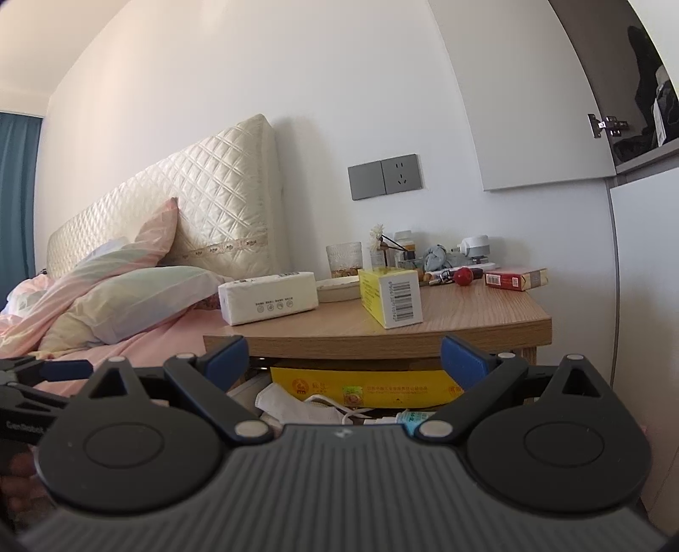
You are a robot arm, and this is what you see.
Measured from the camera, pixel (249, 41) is 84.2 cm away.
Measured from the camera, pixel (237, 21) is 84.9 cm away.
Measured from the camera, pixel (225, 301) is 42.4 cm away.
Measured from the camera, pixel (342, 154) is 77.8 cm away.
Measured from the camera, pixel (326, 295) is 52.5 cm away.
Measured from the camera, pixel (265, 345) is 34.1 cm away.
